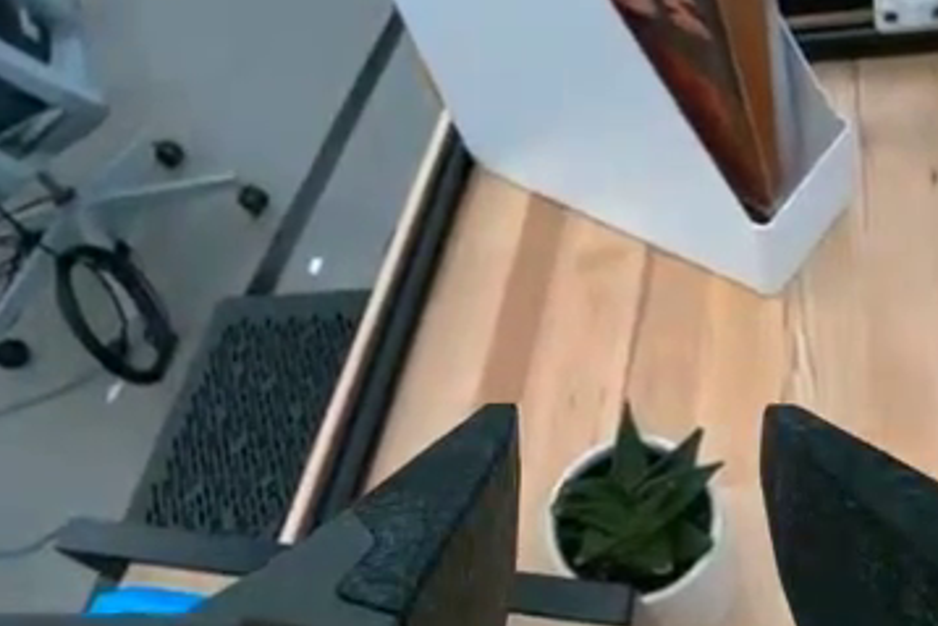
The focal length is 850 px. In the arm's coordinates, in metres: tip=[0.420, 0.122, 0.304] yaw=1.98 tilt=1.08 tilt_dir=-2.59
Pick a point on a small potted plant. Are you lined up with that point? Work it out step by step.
Small potted plant: at (637, 538)
Going straight down, the gripper lands: below the image
Gap right in the image: about -0.042 m
Gap up in the image: about 0.090 m
Image right, in the arm's axes = (cos(yaw), sin(yaw)) = (cos(1.98), sin(1.98)) = (-0.398, 0.917)
Image up, in the arm's axes = (-sin(yaw), cos(yaw)) = (-0.917, -0.398)
Move = gap right * image right + gap up * image up = -0.042 * (-0.398, 0.917) + 0.090 * (-0.917, -0.398) = (-0.066, -0.074) m
New position = tip + move = (0.420, 0.122) + (-0.066, -0.074) = (0.354, 0.048) m
Length of the move = sqrt((-0.066)^2 + (-0.074)^2) = 0.099 m
Lined up (within 0.02 m)? 0.099 >= 0.02, so no
